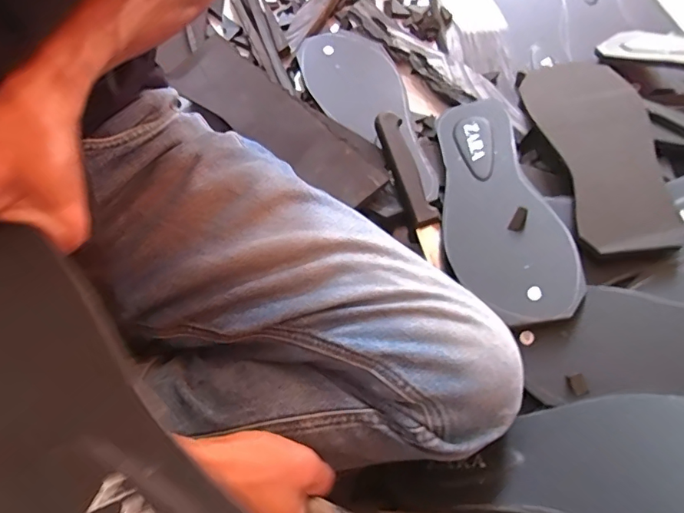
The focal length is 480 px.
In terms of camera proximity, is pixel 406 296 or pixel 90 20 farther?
pixel 406 296

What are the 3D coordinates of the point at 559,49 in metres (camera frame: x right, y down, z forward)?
(0.258, -0.246, 0.570)

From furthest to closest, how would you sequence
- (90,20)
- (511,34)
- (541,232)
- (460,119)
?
(511,34) → (460,119) → (541,232) → (90,20)

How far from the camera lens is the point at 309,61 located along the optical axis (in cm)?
55.7

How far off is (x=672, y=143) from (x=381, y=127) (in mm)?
274

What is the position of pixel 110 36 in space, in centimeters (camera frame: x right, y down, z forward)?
(-12.9, -12.3, 26.4)

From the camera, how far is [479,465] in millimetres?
351

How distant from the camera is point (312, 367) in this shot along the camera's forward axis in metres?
0.34

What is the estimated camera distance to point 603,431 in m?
0.34

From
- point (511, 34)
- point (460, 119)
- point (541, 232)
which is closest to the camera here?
point (541, 232)

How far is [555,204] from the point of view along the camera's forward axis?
0.44 m

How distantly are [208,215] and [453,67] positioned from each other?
348mm

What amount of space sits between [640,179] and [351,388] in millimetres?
312

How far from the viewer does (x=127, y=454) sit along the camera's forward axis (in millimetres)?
191

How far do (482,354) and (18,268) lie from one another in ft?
0.86

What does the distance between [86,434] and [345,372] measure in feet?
0.58

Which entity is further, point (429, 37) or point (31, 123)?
point (429, 37)

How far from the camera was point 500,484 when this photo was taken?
336 millimetres

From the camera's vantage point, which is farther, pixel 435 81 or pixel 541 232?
pixel 435 81

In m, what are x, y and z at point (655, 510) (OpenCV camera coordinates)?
(0.187, 0.151, 0.287)

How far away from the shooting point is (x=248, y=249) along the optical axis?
1.122 feet

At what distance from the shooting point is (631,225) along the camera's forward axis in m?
0.43

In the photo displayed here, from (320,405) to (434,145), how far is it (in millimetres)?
305
